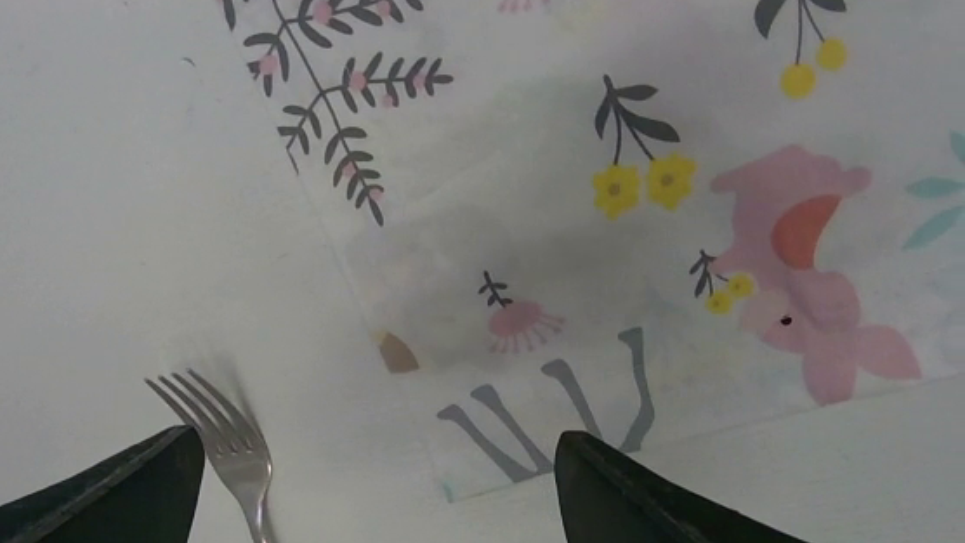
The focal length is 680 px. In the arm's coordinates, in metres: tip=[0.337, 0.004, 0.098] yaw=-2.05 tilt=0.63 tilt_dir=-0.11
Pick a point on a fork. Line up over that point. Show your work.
Fork: pixel (238, 451)
Where the gripper would land: (450, 347)
Gap right in the picture ≈ -0.084 m
Gap up in the picture ≈ -0.049 m
Picture right, in the arm's axes = (cos(yaw), sin(yaw)) = (cos(-2.05), sin(-2.05)) = (-0.461, -0.887)
Picture up, in the arm's axes = (-sin(yaw), cos(yaw)) = (0.887, -0.461)
Move = gap right * picture right + gap up * picture up = -0.084 * (-0.461, -0.887) + (-0.049) * (0.887, -0.461) = (-0.005, 0.097) m
Goal = tip + move = (0.337, 0.004) + (-0.005, 0.097) = (0.332, 0.101) m
Length of the move = sqrt((-0.005)^2 + 0.097^2) = 0.097 m
Lined up to begin with (within 0.02 m)? 0.097 >= 0.02, so no
